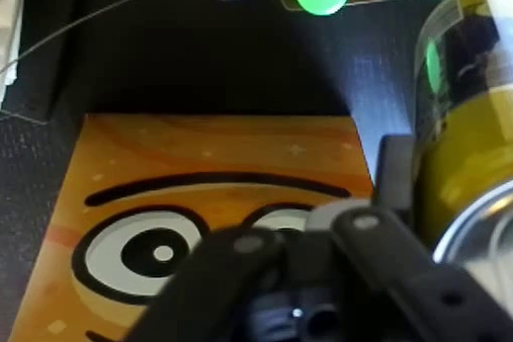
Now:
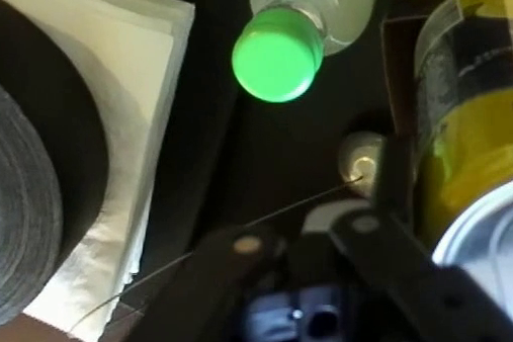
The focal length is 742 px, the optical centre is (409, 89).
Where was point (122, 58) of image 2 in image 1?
out of view
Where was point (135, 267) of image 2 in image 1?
[14, 71]
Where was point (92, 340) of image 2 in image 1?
out of view
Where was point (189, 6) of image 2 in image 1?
out of view
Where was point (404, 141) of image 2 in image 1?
on the gripper
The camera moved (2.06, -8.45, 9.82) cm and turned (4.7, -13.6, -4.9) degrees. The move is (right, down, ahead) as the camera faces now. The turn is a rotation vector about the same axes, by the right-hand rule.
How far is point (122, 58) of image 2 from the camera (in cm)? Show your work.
Same point in image 1: out of view, so can't triangulate
Depth ≈ 31.4 cm
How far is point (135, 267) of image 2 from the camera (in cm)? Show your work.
Same point in image 1: (14, 71)
Lens distortion: small
With the camera's turn undone = (14, 71) rotated by (-4.7, 13.6, 4.9) degrees = (218, 107)
Parallax in y = 107 - 267 = -160 px
Pixels from centre = 107 - 89 = 18 px
Depth = (focal length * move down - pixels from centre * move ahead) / parallax = (742 * (-8.45) - 18 * 9.82) / (-160) = (-6269.9 - 176.76) / (-160) = -6446.66 / (-160) = 40.3 cm
